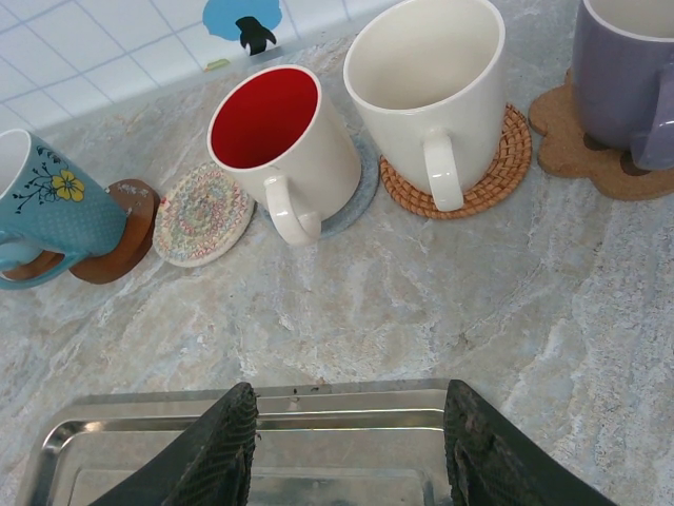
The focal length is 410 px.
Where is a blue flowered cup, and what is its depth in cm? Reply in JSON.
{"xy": [55, 210], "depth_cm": 31.5}
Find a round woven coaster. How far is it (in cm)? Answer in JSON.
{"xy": [511, 162], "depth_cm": 27.7}
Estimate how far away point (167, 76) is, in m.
0.517
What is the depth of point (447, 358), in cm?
24.5
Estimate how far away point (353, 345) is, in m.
0.270
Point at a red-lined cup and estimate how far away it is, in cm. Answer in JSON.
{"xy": [279, 137], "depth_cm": 31.5}
